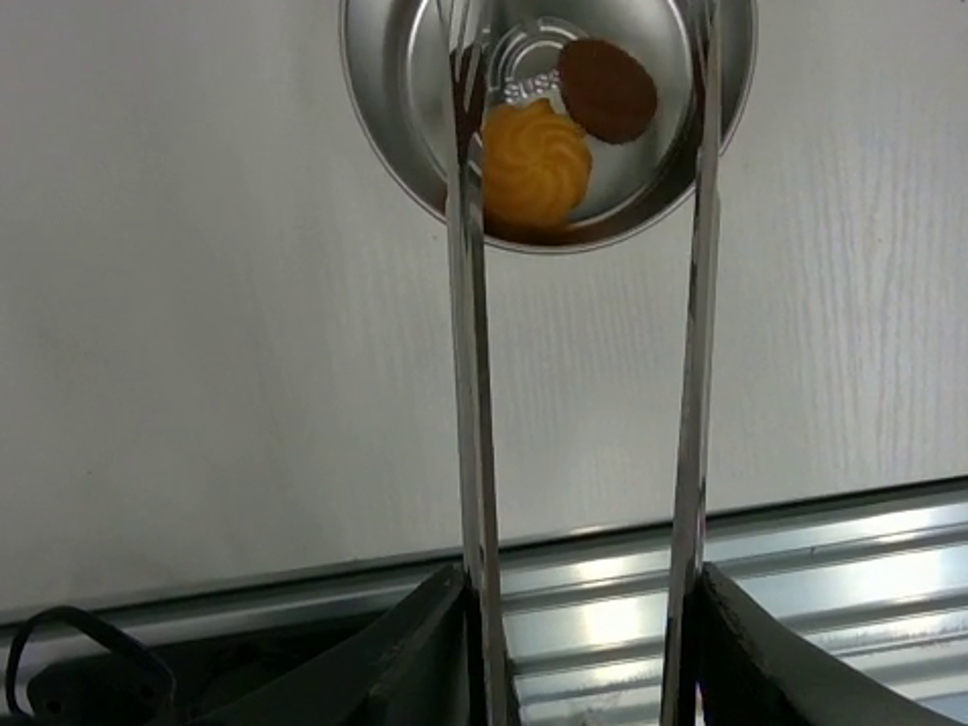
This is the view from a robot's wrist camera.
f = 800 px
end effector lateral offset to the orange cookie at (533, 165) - 0.016 m left
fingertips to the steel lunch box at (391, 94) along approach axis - 0.192 m
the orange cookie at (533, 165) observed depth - 0.265 m
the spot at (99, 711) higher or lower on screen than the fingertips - lower
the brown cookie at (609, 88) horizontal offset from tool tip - 0.009 m right
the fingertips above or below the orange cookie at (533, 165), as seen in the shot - below
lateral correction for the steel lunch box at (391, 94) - left
